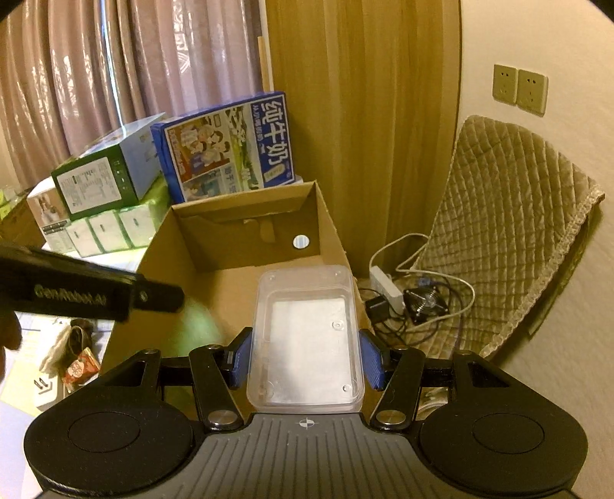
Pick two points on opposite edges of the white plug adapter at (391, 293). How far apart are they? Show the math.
Real span: about 13.6 cm
Edge pixels: (369, 271), (404, 306)
Span in the image = sqrt((404 - 369)^2 + (306 - 271)^2) = 49 px
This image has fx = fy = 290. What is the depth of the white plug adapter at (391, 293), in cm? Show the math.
Distance from the camera = focal length * real span / span in the image = 290 * 13.6 / 49 = 80.5 cm
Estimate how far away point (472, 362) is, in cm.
7.7
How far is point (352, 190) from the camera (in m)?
0.784
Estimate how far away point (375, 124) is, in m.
0.666
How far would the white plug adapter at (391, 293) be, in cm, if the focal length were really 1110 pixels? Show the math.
Distance from the camera = focal length * real span / span in the image = 1110 * 13.6 / 49 = 308.1 cm
